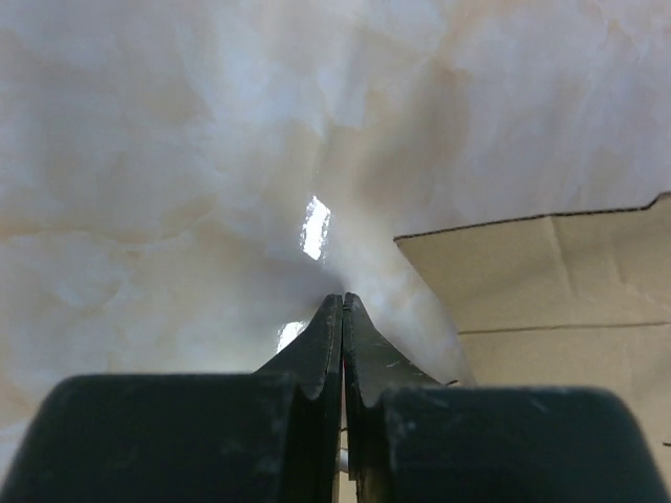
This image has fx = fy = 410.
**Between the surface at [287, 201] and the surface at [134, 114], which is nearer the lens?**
Pretty sure it's the surface at [134, 114].

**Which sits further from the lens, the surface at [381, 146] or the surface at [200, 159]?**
It's the surface at [381, 146].

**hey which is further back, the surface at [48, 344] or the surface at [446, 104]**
The surface at [446, 104] sits farther back.

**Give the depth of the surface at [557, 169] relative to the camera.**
The surface at [557, 169] sits about 177mm away.

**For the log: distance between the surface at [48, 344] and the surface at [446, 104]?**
Just about 146mm.

